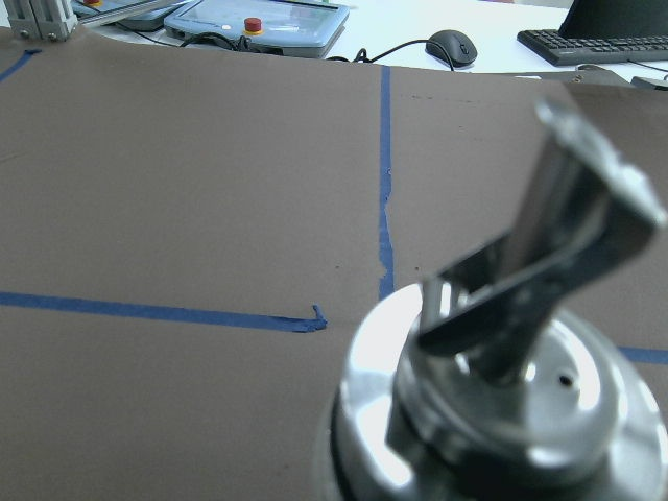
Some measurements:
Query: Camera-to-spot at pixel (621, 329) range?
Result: Roughly 30.6 centimeters
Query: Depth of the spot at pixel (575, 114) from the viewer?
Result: Roughly 52.4 centimeters
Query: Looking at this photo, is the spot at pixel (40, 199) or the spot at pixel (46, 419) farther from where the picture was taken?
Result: The spot at pixel (40, 199)
